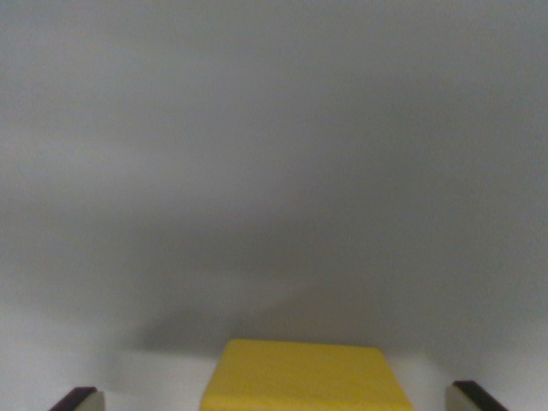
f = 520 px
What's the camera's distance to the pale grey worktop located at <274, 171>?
Roughly 5.7 in

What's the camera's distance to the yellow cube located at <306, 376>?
Roughly 4.8 in

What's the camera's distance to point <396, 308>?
Roughly 5.8 in

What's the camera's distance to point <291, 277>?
Roughly 5.7 in

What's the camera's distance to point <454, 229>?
Roughly 5.7 in

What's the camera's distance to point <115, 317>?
Roughly 5.8 in

